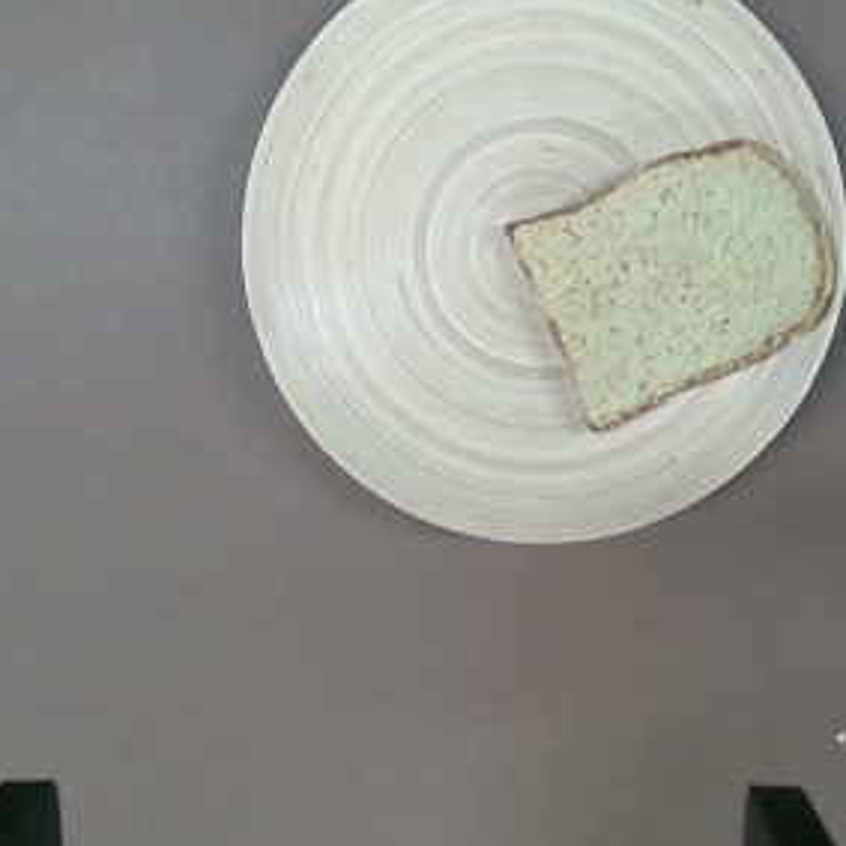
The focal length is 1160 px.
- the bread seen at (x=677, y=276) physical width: 14.3 cm.
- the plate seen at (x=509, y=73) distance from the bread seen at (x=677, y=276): 13.3 cm.
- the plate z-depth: 58.6 cm.
